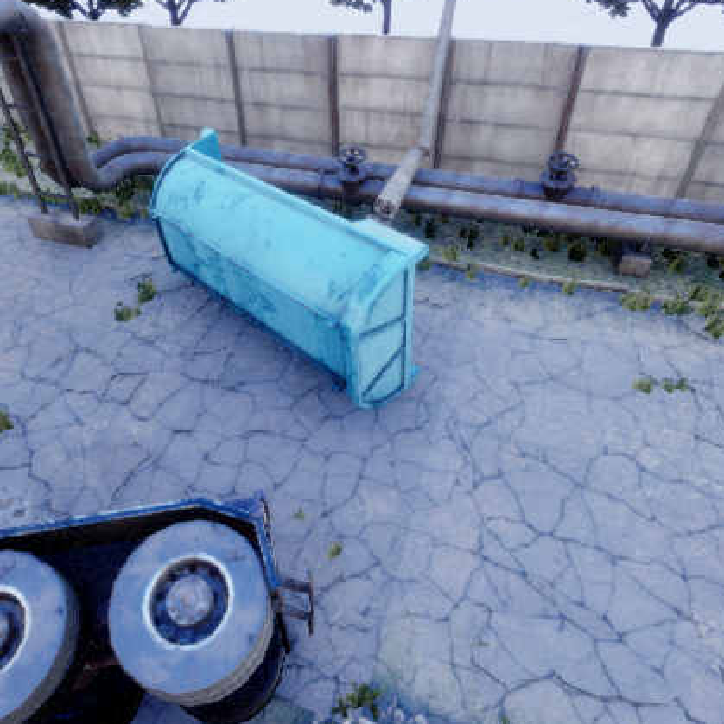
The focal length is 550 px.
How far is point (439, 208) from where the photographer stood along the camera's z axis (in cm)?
1246

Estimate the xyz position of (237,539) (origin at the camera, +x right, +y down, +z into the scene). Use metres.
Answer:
(-1.07, 1.49, 4.72)

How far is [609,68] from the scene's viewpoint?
12.4 metres

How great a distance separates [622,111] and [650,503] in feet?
29.9

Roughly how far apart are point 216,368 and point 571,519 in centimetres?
612

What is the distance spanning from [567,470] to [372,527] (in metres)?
3.10

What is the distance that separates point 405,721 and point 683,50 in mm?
13267

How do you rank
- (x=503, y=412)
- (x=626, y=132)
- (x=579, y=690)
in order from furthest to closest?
(x=626, y=132) → (x=503, y=412) → (x=579, y=690)

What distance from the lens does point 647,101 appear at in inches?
498

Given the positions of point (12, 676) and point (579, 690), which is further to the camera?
point (579, 690)

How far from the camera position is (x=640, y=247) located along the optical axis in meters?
11.9

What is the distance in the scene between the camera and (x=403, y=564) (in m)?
7.62

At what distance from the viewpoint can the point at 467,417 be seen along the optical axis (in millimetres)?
9446

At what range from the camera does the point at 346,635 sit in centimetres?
695

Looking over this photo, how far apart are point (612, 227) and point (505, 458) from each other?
5.90 meters

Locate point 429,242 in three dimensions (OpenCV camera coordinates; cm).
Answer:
(155, -289, 1325)

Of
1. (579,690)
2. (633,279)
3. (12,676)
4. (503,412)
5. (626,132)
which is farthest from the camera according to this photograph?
(626,132)

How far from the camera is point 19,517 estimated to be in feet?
25.5

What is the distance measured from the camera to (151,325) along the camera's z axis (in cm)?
1085

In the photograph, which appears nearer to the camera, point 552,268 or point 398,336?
point 398,336

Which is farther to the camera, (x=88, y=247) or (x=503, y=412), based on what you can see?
(x=88, y=247)

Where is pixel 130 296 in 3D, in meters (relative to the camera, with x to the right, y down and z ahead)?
(-5.03, -1.44, 11.41)

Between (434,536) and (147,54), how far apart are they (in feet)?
49.1
